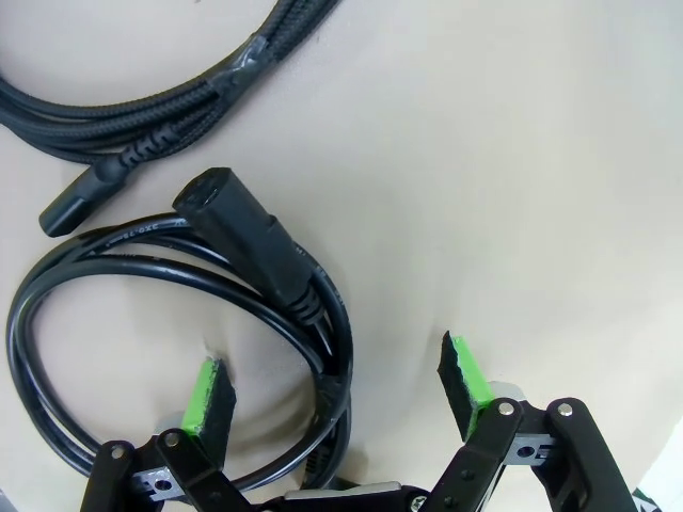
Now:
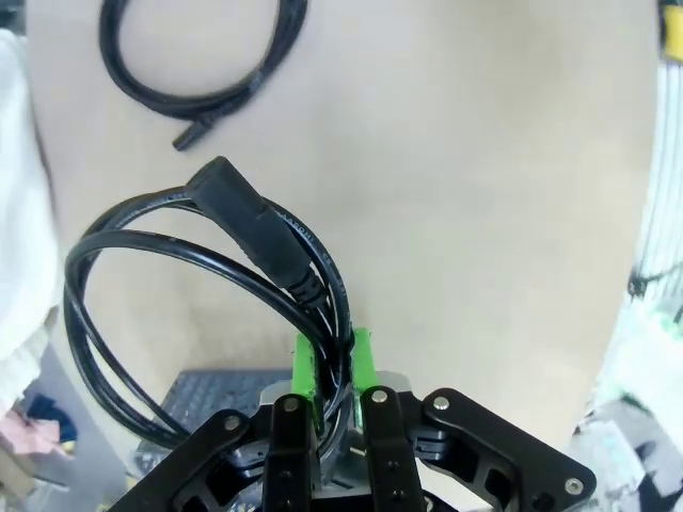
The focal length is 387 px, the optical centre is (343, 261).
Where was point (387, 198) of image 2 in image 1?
[472, 349]
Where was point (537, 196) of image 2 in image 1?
[652, 326]
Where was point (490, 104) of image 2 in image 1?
[643, 193]
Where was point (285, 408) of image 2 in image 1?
on the gripper
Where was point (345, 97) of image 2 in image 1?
[435, 150]
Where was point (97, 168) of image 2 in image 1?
out of view
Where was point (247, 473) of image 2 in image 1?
on the gripper
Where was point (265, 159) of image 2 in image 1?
hidden
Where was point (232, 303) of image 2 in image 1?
hidden
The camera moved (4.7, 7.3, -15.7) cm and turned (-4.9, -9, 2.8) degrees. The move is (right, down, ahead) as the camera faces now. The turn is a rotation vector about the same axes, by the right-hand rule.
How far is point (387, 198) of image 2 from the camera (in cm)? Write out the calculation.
Match in image 1: (472, 349)
Lens distortion: small
With the camera's turn undone = (472, 349) rotated by (4.9, 9, -2.8) degrees = (545, 311)
Shift in x = 545 - 387 = 158 px
Pixels from centre = 545 - 343 = 202 px
Depth = (focal length × move right - pixels from centre × move ahead) / shift = (387 × 4.7 - 202 × (-15.7)) / 158 = (1818.9 - (-3171.4)) / 158 = 4990.3 / 158 = 31.6 cm
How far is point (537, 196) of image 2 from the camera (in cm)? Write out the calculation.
Match in image 1: (652, 326)
Lens distortion: too large to triangulate
Estimated depth ≈ 31.0 cm
